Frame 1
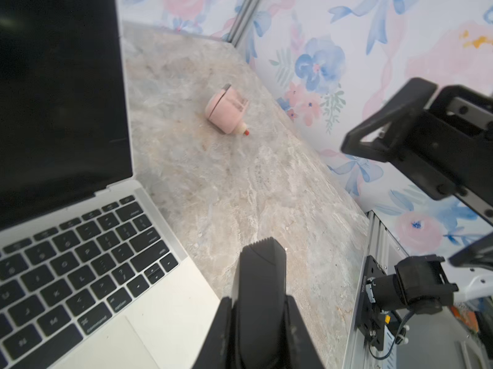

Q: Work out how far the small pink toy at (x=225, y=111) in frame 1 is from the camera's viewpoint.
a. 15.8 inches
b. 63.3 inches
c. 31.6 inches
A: a. 15.8 inches
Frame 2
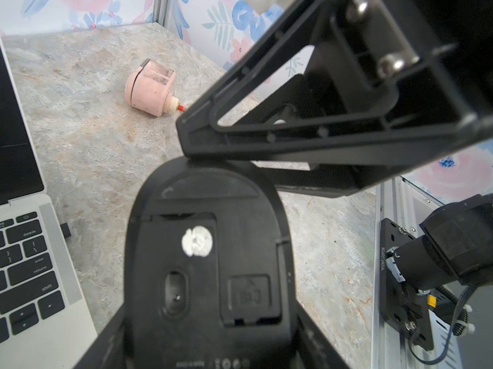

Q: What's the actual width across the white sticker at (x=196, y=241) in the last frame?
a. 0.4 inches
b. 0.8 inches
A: a. 0.4 inches
